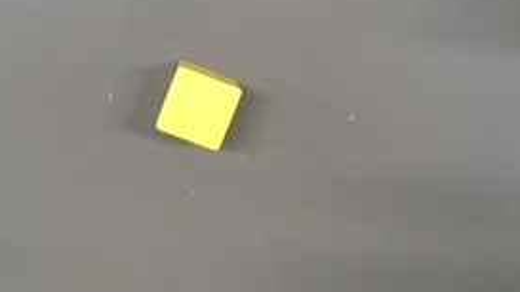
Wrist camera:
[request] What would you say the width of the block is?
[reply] 54 mm.
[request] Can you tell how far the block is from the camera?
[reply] 540 mm.
